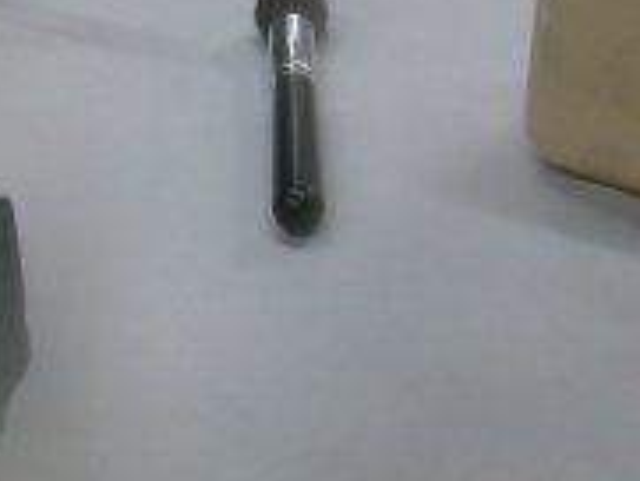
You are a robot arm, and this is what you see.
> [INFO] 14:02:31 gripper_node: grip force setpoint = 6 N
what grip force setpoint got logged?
6 N
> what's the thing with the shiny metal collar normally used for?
It looks like a makeup brush, normally used to apply powder or foundation.
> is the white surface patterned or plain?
plain, no pattern
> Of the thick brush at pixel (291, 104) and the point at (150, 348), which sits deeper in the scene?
The thick brush at pixel (291, 104).
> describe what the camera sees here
A blurry view of a black-handled brush with a silver collar on a white surface, with part of a tan object at the right and a dark grey shape at the left edge.
